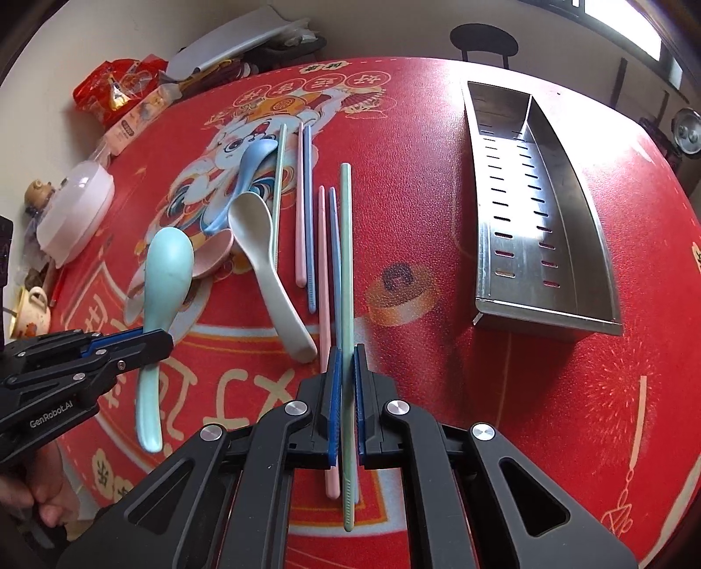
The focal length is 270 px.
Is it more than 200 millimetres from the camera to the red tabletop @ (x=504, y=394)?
No.
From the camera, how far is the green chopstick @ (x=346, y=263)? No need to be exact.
About 14 centimetres.
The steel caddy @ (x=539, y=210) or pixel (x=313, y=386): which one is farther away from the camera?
The steel caddy @ (x=539, y=210) is deeper.
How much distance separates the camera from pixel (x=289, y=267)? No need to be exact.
Roughly 19 centimetres from the viewpoint.
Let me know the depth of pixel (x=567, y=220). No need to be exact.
The depth is 16 centimetres.
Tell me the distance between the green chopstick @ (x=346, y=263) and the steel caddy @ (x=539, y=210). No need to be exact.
17 centimetres or so.
